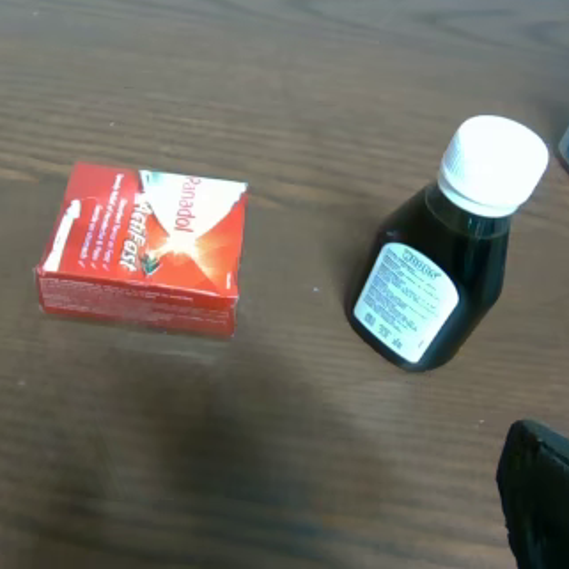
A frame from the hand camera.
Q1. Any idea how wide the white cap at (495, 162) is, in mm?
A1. 30

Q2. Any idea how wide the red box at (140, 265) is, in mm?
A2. 79

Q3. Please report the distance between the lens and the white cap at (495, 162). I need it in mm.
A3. 183

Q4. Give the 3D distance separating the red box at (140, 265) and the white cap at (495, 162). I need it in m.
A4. 0.139

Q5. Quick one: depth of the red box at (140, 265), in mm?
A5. 243

